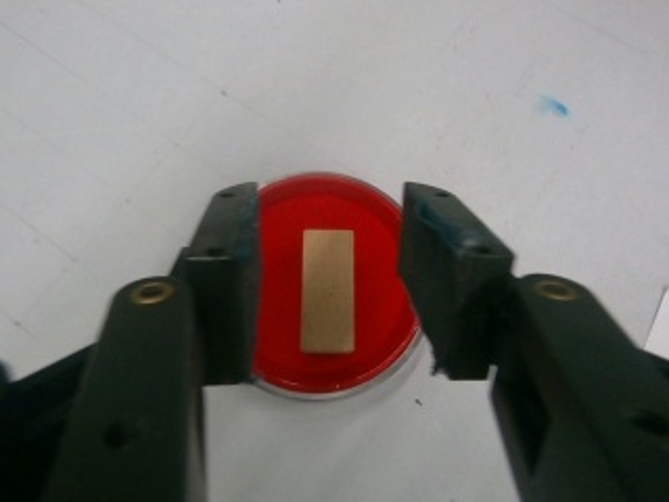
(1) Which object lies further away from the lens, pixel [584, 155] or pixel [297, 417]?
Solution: pixel [584, 155]
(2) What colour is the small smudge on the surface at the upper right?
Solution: Blue
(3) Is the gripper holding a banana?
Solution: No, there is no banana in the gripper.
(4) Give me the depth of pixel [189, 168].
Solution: 7.0 in
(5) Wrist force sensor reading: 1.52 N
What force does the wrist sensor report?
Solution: 1.52 N
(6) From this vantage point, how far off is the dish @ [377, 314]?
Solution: 6.0 in
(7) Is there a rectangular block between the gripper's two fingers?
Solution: Yes, a rectangular block lies between the two fingers.
